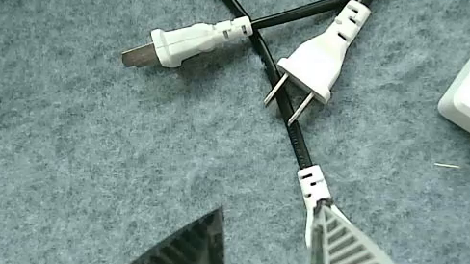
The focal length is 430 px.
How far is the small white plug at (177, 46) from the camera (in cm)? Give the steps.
True size ≈ 4.6 cm
Edges: (122, 54), (235, 38)
Apparent size = √((235 − 122)² + (54 − 38)²) = 114 px
Depth = focal length × true size ÷ apparent size = 430 × 4.6 ÷ 114 = 17.4 cm
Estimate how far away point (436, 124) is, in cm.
16.5
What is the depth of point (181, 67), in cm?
18.9
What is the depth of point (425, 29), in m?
0.17
